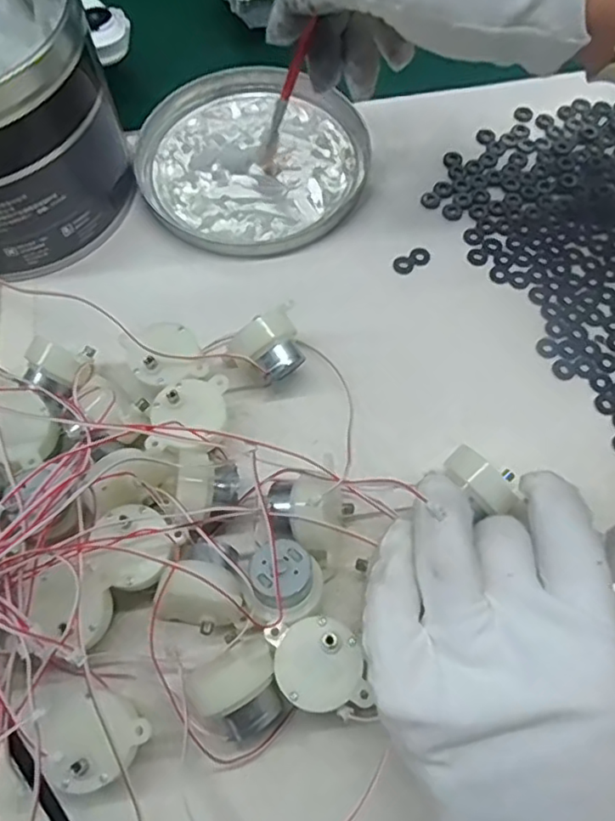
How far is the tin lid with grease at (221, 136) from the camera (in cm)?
35.6
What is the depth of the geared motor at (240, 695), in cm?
23.6
